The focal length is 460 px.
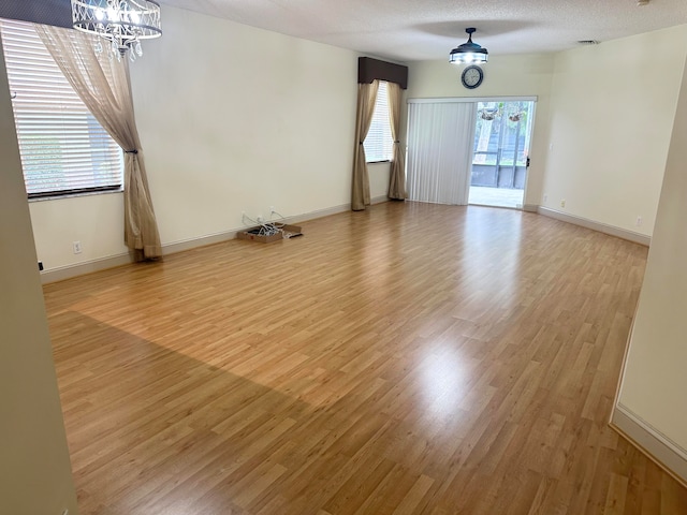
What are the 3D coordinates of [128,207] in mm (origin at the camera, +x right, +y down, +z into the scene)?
(-2262, -525, 4883)

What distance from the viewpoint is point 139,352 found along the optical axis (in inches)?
124

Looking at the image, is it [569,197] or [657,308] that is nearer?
[657,308]

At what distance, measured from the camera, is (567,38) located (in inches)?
253

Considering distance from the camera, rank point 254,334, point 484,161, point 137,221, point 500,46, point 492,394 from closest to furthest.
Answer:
1. point 492,394
2. point 254,334
3. point 137,221
4. point 500,46
5. point 484,161

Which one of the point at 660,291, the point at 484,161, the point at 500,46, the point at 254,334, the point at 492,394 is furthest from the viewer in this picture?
the point at 484,161

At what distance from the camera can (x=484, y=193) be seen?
11227mm

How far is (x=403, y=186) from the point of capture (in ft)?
31.8

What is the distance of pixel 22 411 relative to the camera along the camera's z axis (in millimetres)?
1347

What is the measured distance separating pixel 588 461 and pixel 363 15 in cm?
491

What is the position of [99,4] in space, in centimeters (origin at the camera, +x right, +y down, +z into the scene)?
(-164, -170, 312)

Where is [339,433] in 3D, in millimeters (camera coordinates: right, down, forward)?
(-19, 893, 2350)

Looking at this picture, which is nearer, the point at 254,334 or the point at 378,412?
the point at 378,412

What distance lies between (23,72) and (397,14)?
374 centimetres

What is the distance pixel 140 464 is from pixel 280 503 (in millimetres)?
702

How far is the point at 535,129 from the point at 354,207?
3493 mm

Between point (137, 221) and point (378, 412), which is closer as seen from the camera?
point (378, 412)

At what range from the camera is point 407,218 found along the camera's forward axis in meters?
7.98

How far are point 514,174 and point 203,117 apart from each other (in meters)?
8.88

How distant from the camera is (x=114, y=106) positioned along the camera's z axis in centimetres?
456

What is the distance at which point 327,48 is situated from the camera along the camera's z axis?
7.41 meters

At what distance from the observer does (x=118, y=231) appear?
16.3 feet

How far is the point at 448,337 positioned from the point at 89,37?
4.15 metres
